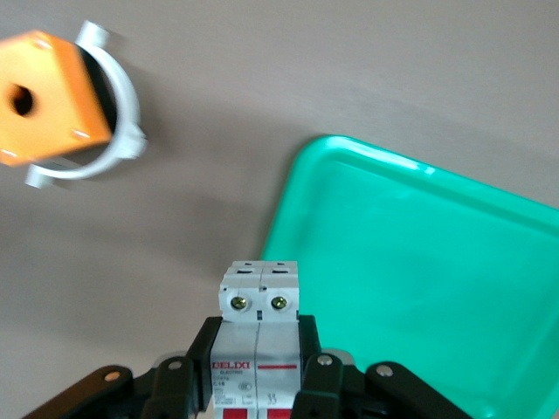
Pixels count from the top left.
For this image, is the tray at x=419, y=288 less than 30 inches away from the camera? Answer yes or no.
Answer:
Yes.
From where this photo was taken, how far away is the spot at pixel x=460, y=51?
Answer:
~11.2 inches.
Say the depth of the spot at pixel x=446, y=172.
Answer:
~11.3 inches.
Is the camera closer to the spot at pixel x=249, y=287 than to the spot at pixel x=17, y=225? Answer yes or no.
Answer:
Yes.
